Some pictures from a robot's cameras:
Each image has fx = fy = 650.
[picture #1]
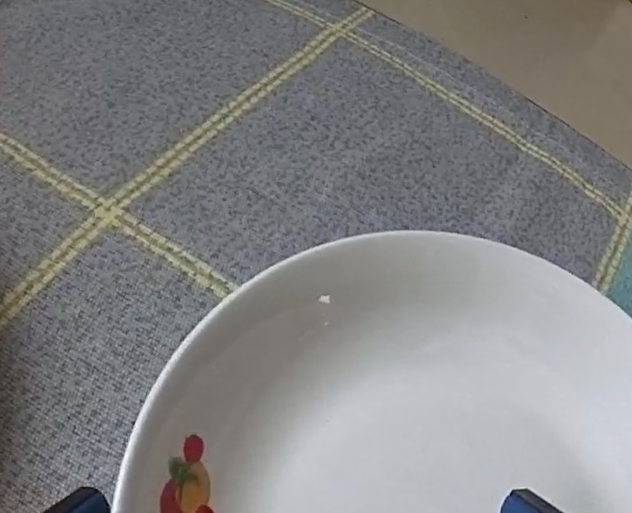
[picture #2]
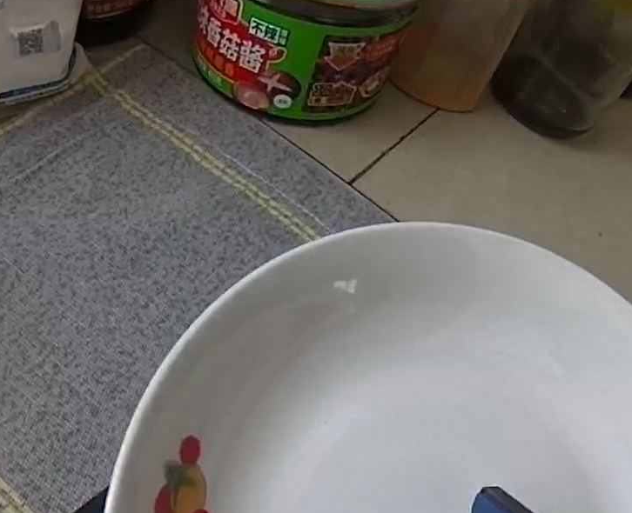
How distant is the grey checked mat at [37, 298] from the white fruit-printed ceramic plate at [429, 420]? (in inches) roughly 5.4 inches
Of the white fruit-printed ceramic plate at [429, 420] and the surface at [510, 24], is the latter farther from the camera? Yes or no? yes
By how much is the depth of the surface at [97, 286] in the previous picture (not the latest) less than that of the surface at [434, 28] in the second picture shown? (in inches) 4.0 inches
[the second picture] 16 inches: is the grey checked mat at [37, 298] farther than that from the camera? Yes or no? no
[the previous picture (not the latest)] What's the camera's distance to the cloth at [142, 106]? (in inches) roughly 9.4 inches
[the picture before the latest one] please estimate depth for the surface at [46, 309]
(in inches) roughly 7.2 inches
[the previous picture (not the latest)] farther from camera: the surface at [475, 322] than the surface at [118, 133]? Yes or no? no
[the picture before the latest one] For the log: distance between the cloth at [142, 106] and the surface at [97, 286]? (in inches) roughly 3.3 inches
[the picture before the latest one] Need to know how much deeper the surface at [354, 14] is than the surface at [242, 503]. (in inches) roughly 6.2 inches
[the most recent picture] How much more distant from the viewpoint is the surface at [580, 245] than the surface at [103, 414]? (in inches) roughly 3.9 inches
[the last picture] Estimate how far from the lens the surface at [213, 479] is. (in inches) roughly 5.5 inches
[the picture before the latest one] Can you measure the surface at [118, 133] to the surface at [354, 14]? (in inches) roughly 5.4 inches
